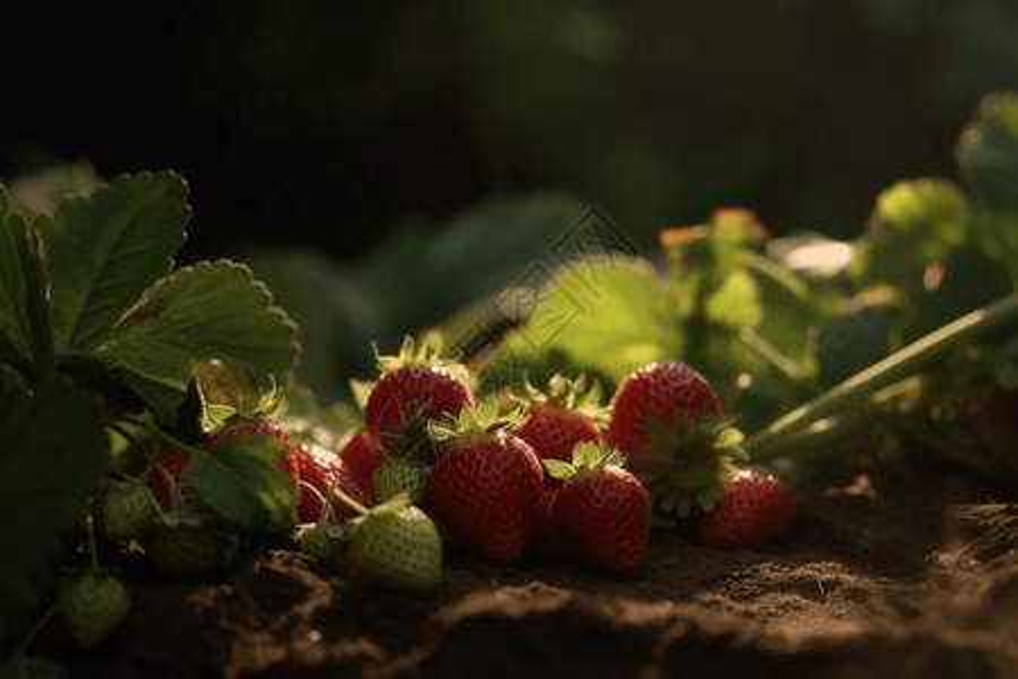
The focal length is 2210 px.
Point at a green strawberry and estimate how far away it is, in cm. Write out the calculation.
Position in the image: (397, 546)
Edges: (340, 494), (440, 580)
Size in pixels = √((440 − 340)² + (580 − 494)²) = 132 px
Actual size ≈ 3.2 cm
Depth = focal length × actual size / size in pixels = 2210 × 3.2 / 132 = 53.6 cm
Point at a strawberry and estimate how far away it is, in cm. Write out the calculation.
Position in the image: (485, 485)
Edges: (469, 408), (503, 562)
Size in pixels = √((503 − 469)² + (562 − 408)²) = 158 px
Actual size ≈ 4.1 cm
Depth = focal length × actual size / size in pixels = 2210 × 4.1 / 158 = 57.3 cm
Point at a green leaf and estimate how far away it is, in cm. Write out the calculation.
Position in the image: (202, 333)
Edges: (100, 351), (286, 315)
Size in pixels = √((286 − 100)² + (351 − 315)²) = 189 px
Actual size ≈ 5.1 cm
Depth = focal length × actual size / size in pixels = 2210 × 5.1 / 189 = 59.6 cm
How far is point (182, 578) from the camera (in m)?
0.54
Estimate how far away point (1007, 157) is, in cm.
80.5
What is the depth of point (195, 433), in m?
0.56
